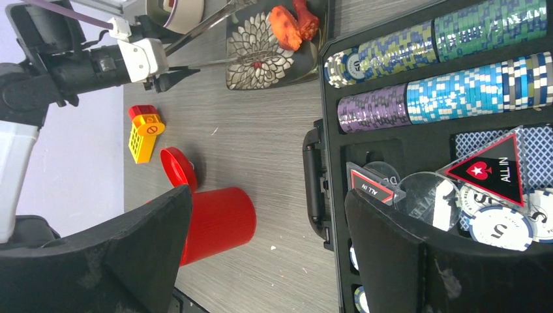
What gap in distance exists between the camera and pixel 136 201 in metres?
0.782

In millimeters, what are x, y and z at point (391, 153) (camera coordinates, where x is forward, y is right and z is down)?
(291, 123, -6)

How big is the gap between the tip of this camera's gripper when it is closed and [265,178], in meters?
0.314

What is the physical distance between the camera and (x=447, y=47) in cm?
23.5

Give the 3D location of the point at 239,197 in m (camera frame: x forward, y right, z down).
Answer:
(0.474, -0.056, 0.064)

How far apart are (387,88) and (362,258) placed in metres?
0.202

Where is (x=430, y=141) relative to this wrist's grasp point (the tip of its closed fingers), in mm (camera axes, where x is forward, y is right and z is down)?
(108, 147, -35)

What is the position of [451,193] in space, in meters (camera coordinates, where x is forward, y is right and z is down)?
(0.244, 0.156, 0.030)

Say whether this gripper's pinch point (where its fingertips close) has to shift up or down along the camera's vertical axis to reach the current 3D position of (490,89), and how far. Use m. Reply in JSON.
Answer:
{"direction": "up", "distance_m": 0.072}

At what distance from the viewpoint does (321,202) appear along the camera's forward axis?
37.6 centimetres

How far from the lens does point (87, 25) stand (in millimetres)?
779

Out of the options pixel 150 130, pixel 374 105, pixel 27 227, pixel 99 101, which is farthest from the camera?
pixel 99 101

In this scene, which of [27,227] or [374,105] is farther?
[27,227]

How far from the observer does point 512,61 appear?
21.0cm

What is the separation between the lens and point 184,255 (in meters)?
0.380

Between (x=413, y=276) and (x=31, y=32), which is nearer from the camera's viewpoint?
(x=413, y=276)

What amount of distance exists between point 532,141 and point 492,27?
9.2 cm

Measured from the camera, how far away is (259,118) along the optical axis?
46.5 centimetres

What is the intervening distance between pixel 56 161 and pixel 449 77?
0.910m

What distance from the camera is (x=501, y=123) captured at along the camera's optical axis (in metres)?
0.224

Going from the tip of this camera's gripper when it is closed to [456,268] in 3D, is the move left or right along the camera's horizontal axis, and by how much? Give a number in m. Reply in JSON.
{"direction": "right", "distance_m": 0.042}

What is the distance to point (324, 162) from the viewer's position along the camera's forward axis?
0.376 meters

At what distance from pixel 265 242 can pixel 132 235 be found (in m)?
0.401

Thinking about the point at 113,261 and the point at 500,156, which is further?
the point at 500,156

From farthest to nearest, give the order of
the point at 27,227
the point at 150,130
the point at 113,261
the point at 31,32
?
the point at 150,130, the point at 27,227, the point at 31,32, the point at 113,261

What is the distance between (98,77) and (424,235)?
45.0 centimetres

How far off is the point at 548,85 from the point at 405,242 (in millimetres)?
205
